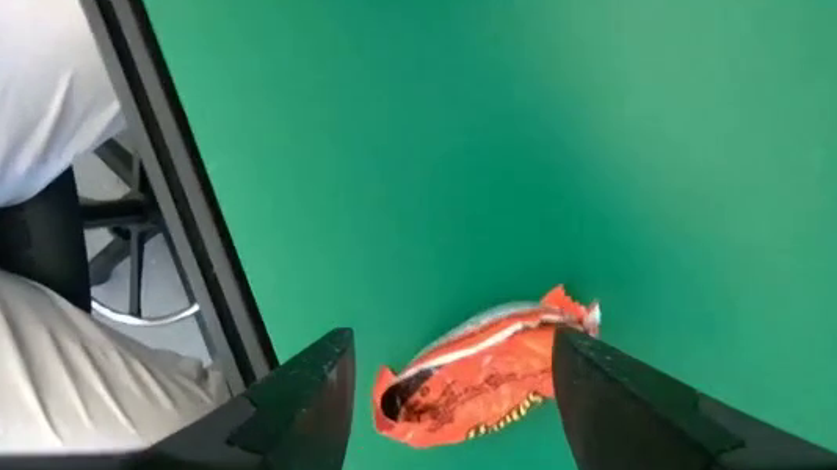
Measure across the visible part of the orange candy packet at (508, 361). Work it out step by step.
Real span ≈ 7.5 cm
Edges: (377, 431), (598, 313)
Span in the image = sqrt((598 - 377)^2 + (431 - 313)^2) = 251 px
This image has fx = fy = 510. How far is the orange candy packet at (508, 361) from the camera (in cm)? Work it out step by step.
Distance = focal length * real span / span in the image = 510 * 7.5 / 251 = 15.2 cm
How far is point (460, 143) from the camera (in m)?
0.157
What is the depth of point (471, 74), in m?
0.153
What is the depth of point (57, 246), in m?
0.541
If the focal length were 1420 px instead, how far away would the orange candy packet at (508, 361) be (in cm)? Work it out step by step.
Distance = focal length * real span / span in the image = 1420 * 7.5 / 251 = 42.4 cm
